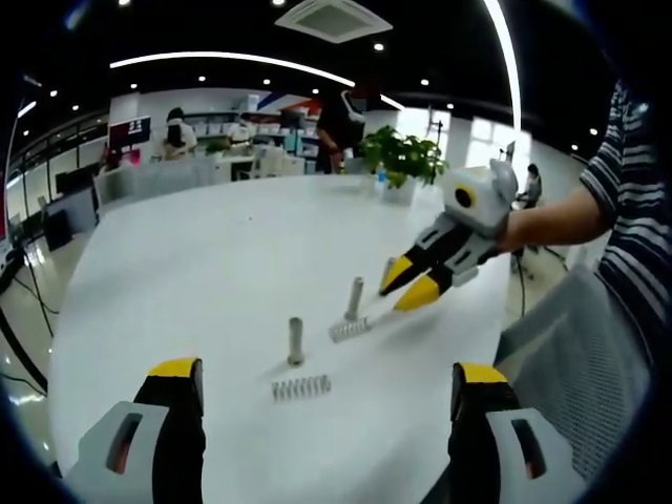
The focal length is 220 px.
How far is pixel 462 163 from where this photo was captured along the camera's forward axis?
13.362 feet

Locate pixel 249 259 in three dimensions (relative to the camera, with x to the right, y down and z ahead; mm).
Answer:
(-148, -2, 375)

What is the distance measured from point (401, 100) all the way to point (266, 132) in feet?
11.21

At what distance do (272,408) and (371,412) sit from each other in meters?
0.09

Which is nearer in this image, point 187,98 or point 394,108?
point 187,98

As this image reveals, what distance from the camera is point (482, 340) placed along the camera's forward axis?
0.24m

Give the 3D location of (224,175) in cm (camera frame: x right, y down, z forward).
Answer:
(-142.8, -111.2, 252.0)

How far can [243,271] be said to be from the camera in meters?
0.34

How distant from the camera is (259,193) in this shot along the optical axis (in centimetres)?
83.0

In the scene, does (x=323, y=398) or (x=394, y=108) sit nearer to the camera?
(x=323, y=398)

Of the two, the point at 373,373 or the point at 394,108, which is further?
the point at 394,108

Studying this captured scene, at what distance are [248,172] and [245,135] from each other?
185.6cm

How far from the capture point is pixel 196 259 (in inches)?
13.90

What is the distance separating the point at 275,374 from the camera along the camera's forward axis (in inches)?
7.49

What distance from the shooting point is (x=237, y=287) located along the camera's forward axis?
0.30 meters

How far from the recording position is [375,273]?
0.38 m

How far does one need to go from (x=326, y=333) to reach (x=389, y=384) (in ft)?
0.31

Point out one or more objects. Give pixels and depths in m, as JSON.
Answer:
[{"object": "spring", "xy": [301, 387], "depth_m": 0.181}]
